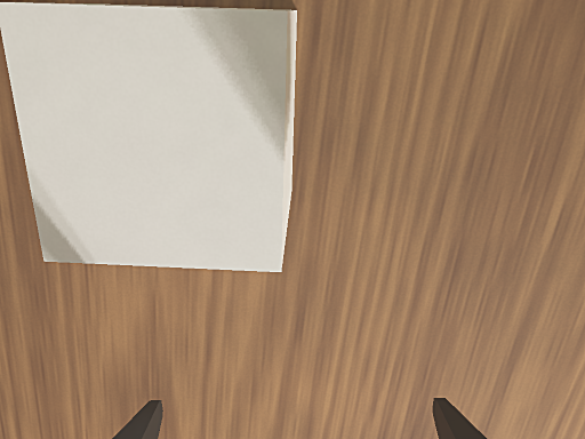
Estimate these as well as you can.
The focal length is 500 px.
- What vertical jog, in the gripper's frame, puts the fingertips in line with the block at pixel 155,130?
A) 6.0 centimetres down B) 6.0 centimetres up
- B) 6.0 centimetres up
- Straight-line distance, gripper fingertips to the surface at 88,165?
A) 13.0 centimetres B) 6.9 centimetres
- B) 6.9 centimetres
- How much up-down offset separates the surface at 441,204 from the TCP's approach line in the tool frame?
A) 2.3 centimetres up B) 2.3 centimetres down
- A) 2.3 centimetres up
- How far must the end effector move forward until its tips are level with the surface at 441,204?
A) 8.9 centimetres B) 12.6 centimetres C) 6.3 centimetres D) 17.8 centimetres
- C) 6.3 centimetres
